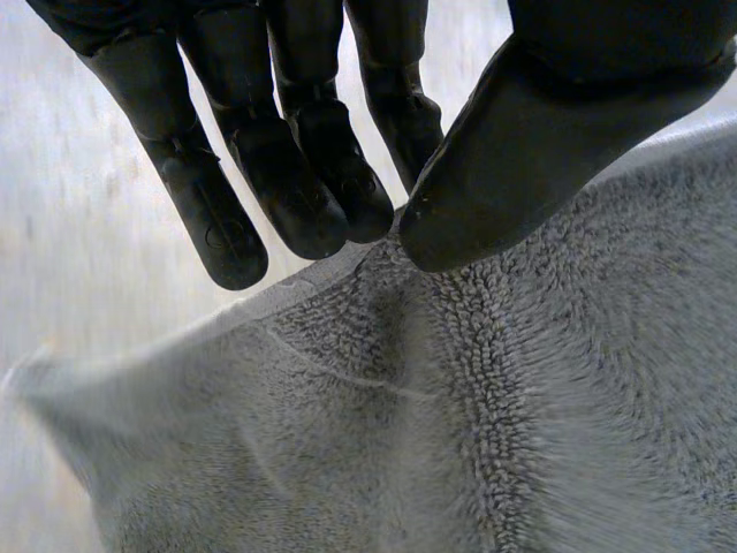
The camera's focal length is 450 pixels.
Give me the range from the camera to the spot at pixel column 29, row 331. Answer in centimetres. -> 48.6 centimetres.
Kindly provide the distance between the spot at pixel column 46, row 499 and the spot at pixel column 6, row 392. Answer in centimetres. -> 11.8 centimetres.
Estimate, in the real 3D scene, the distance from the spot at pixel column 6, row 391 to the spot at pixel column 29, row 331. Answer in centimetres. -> 6.5 centimetres.
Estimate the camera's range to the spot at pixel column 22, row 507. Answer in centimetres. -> 42.2 centimetres.
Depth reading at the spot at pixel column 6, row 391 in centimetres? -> 45.8 centimetres.
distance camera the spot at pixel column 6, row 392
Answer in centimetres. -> 45.7 centimetres.
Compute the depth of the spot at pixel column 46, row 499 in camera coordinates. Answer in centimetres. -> 42.6 centimetres.
